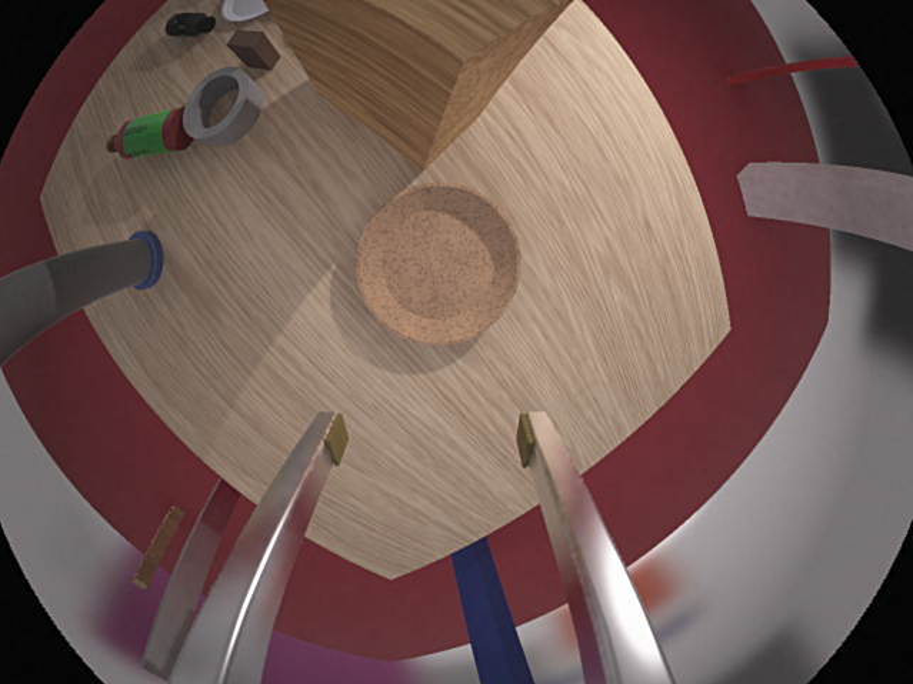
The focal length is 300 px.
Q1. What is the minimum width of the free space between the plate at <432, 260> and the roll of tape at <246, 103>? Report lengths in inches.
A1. 8.7 inches

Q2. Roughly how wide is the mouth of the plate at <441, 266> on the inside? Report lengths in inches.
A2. 7.5 inches

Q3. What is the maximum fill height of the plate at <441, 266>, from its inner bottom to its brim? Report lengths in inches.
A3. 0.7 inches

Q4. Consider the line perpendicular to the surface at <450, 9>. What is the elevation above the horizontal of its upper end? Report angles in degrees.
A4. 90°

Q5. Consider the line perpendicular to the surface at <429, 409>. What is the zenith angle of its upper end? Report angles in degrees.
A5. 0°

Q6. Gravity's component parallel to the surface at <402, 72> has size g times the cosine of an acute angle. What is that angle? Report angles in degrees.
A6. 0°

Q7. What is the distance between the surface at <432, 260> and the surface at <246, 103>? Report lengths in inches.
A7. 12.5 inches

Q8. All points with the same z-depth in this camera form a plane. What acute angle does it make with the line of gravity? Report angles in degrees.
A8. 68°

